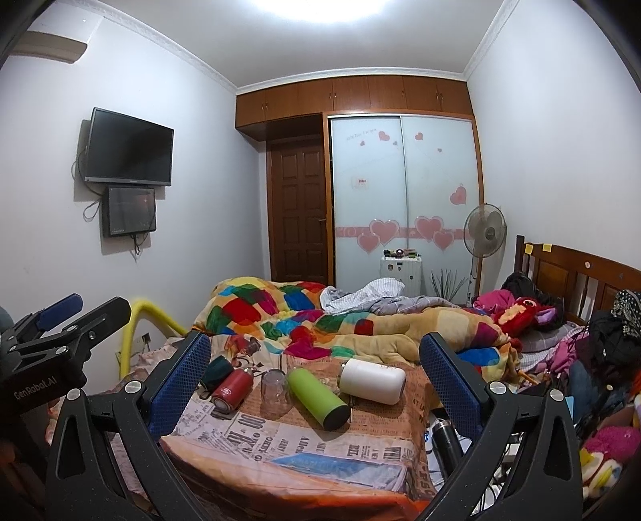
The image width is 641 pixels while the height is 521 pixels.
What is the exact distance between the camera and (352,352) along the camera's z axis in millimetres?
855

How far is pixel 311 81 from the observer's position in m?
2.09

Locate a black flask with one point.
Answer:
(442, 441)

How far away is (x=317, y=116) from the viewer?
7.313 feet

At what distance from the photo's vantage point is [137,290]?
130.1 centimetres

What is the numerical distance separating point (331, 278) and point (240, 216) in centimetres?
122.0

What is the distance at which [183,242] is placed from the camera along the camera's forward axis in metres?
1.76

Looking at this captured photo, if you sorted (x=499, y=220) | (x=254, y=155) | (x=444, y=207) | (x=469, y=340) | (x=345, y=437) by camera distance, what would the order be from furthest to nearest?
1. (x=254, y=155)
2. (x=444, y=207)
3. (x=499, y=220)
4. (x=469, y=340)
5. (x=345, y=437)

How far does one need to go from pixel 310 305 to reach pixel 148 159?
1.38 metres

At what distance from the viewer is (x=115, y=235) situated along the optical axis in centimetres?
106.6

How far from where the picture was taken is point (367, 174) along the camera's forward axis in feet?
7.28

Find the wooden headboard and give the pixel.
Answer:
(581, 280)

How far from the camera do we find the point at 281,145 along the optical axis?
296.6 cm

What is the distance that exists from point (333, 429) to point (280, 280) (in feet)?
9.66

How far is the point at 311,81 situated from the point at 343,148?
34.24 inches

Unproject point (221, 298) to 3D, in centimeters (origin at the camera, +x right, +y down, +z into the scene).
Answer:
(-43.7, 16.0, 112.1)

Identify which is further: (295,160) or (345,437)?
(295,160)

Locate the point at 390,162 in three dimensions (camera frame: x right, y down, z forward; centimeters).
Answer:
(73.5, -97.9, 213.2)
